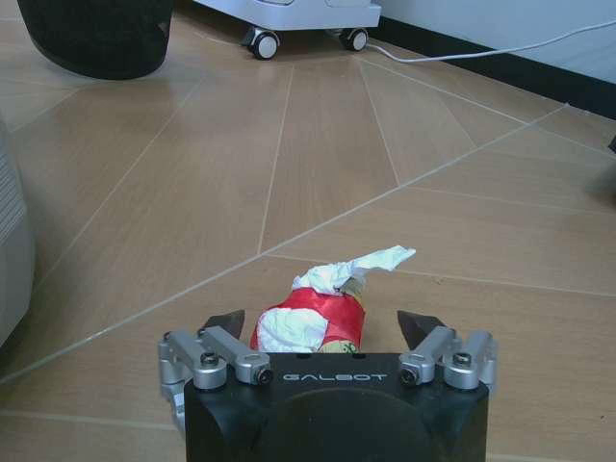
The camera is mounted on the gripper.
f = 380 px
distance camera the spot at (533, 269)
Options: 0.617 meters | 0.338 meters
0.338 meters
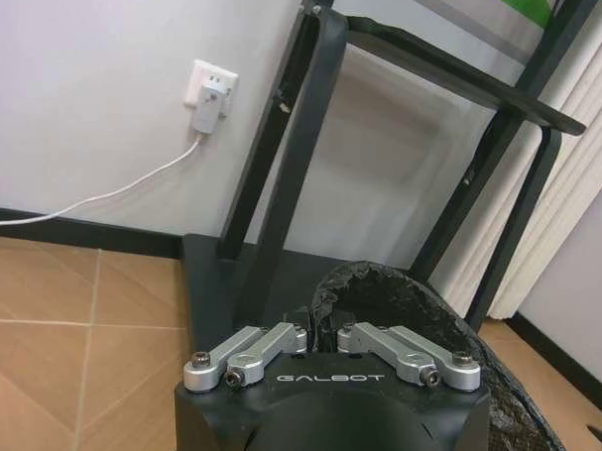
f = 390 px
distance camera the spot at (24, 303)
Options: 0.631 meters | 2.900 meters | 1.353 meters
0.631 meters
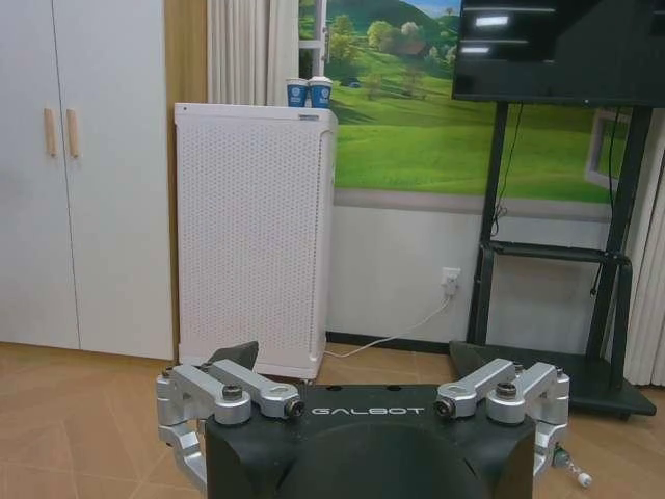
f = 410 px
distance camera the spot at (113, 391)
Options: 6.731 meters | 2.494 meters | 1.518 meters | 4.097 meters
1.518 meters
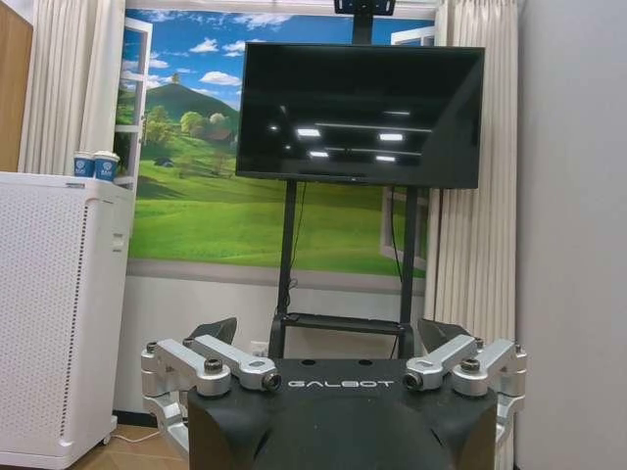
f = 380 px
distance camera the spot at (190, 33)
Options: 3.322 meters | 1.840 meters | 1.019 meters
1.840 meters
